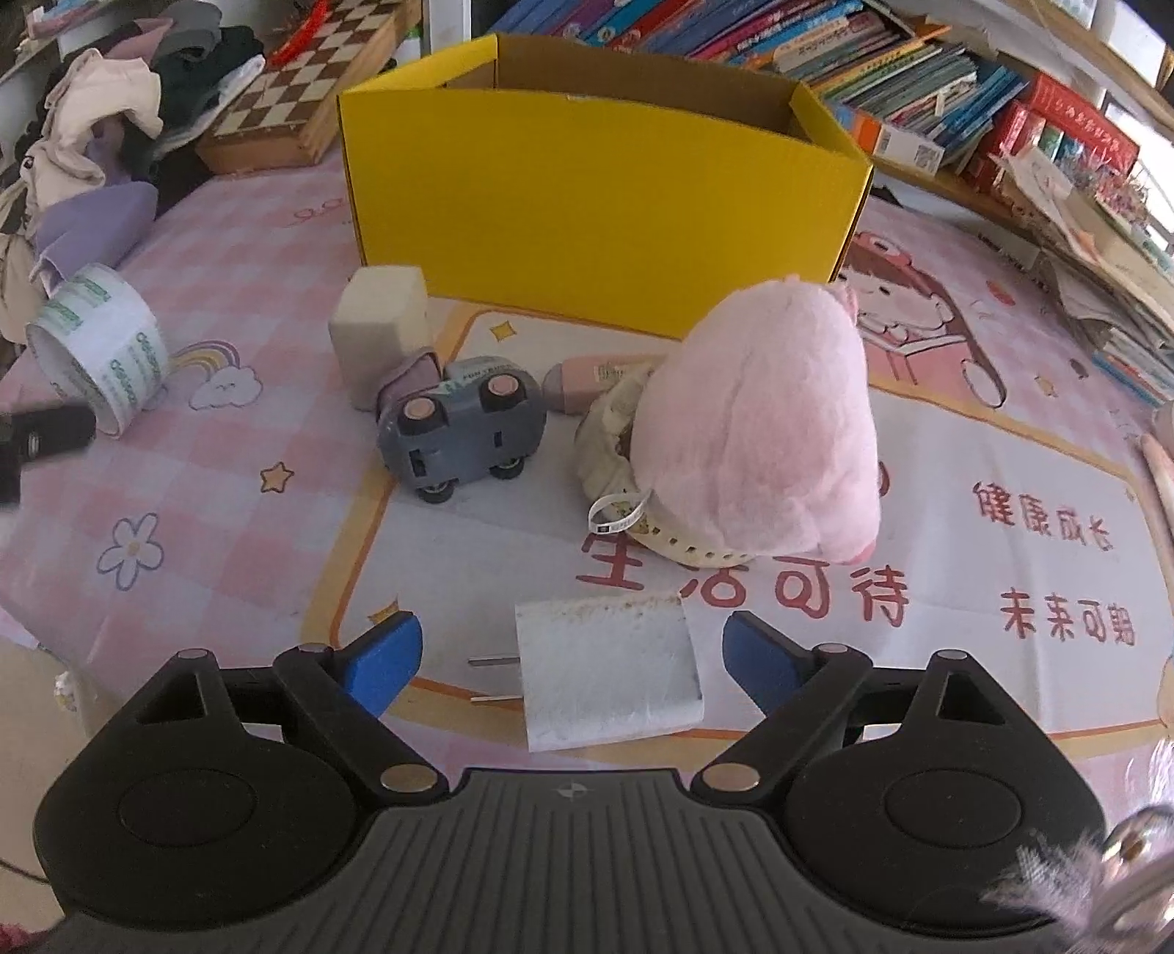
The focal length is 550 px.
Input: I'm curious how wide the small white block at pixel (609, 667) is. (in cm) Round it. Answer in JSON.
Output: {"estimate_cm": 5}
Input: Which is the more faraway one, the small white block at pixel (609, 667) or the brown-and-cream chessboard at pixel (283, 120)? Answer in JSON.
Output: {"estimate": "brown-and-cream chessboard"}
